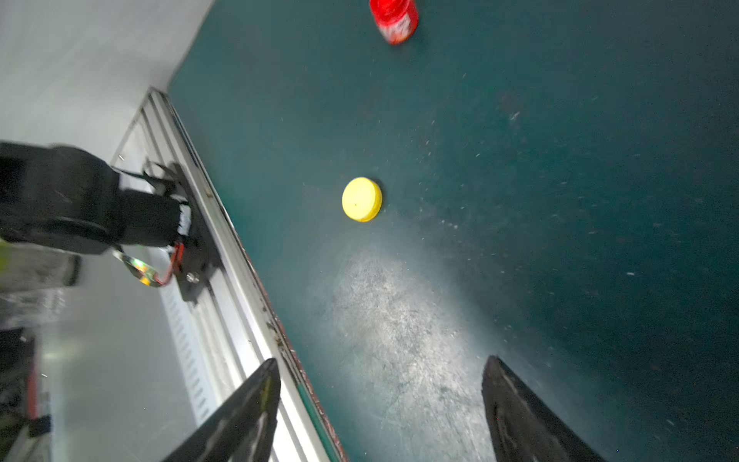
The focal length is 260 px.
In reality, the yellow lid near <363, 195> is 35 mm wide.
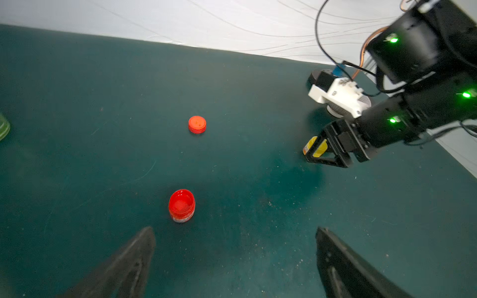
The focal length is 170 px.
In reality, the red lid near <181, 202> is 32 mm wide.
